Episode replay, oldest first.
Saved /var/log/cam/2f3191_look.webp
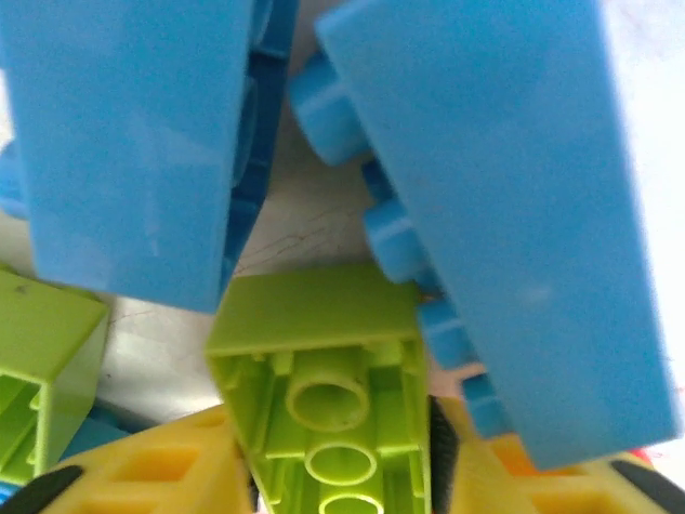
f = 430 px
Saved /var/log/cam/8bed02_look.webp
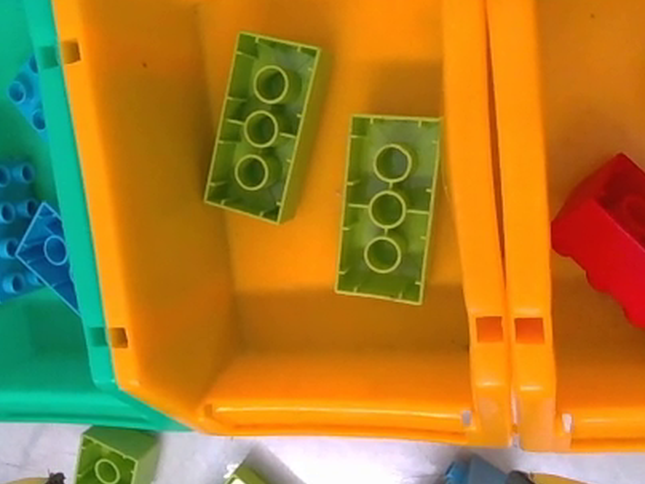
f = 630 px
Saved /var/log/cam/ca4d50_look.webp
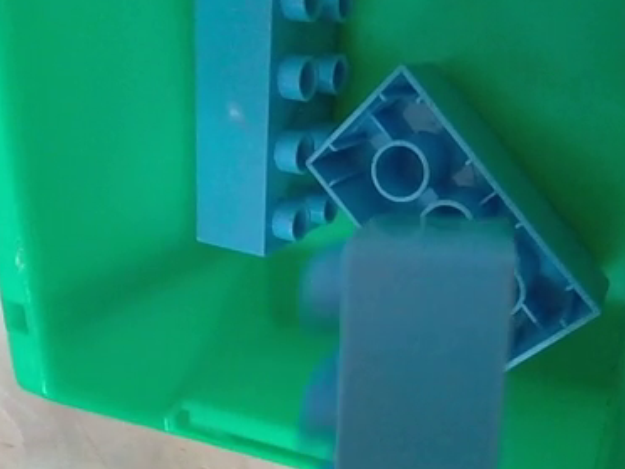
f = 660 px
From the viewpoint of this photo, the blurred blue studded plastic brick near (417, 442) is 7.4 cm away.
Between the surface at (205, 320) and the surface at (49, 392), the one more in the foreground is the surface at (49, 392).
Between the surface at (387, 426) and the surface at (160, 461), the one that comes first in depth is the surface at (387, 426).
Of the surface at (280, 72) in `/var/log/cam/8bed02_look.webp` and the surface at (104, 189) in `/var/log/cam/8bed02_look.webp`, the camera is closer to the surface at (104, 189) in `/var/log/cam/8bed02_look.webp`.
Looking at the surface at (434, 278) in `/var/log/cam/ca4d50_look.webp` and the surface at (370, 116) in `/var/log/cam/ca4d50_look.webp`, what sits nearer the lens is the surface at (434, 278) in `/var/log/cam/ca4d50_look.webp`.
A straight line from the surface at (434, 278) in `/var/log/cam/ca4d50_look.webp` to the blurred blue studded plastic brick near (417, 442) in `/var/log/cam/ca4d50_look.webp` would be 2.0 cm long.
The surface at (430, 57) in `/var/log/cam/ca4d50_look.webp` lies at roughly 15.5 cm from the camera.
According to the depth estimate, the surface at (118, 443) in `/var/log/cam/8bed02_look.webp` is 27.8 cm from the camera.
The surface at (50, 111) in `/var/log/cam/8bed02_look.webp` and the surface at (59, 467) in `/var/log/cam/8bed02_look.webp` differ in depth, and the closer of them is the surface at (50, 111) in `/var/log/cam/8bed02_look.webp`.
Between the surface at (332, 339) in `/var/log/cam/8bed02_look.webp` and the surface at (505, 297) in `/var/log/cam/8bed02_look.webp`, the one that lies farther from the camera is the surface at (332, 339) in `/var/log/cam/8bed02_look.webp`.
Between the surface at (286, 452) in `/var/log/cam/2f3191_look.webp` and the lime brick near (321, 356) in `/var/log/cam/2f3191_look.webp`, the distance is 2.0 cm.
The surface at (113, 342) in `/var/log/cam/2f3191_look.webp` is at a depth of 9.0 cm.
